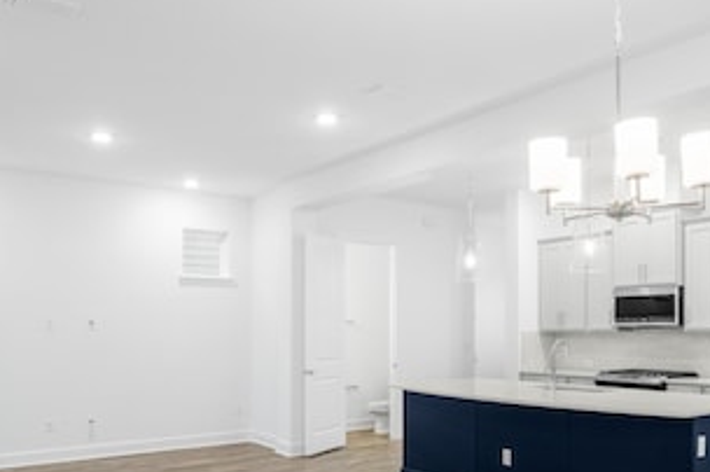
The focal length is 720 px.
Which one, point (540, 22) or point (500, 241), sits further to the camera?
point (500, 241)

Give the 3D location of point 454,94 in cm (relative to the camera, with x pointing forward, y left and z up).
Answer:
(489, -67, 91)

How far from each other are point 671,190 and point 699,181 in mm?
4175

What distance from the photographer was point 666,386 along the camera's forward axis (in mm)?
6282

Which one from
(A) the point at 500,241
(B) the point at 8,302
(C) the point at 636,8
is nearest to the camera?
(C) the point at 636,8

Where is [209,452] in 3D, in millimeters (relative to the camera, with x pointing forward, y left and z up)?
(7640, 1585, -2372)

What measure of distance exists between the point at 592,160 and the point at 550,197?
11.0ft

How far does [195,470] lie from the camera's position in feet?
21.7

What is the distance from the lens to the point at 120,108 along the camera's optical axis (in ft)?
17.7

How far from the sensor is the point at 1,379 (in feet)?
22.9

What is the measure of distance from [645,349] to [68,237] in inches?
236

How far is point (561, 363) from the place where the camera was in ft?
25.4

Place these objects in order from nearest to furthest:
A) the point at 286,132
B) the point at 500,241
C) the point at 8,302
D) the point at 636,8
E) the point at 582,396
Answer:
the point at 636,8
the point at 582,396
the point at 286,132
the point at 8,302
the point at 500,241

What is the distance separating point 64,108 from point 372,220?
4.19m

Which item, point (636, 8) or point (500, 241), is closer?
point (636, 8)

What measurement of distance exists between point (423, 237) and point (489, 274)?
120 centimetres

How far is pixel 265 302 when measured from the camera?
324 inches

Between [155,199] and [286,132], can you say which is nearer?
[286,132]

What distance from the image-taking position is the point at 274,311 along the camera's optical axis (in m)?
8.01

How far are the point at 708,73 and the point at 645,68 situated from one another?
1.27 feet

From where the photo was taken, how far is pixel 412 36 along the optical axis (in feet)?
13.1

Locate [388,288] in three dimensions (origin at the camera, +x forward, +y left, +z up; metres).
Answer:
(9.92, -0.49, -0.76)

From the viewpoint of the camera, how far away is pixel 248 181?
781cm
